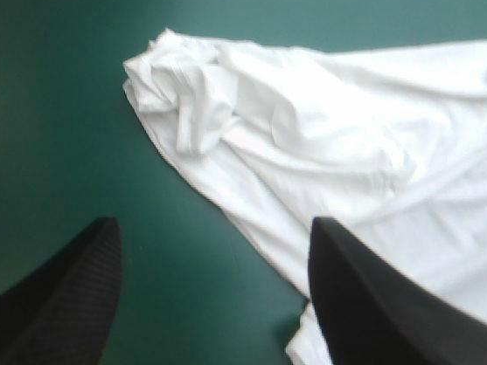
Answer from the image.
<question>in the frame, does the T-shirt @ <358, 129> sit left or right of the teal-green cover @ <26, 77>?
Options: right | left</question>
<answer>right</answer>
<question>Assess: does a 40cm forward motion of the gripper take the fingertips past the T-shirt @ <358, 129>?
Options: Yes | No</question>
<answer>Yes</answer>
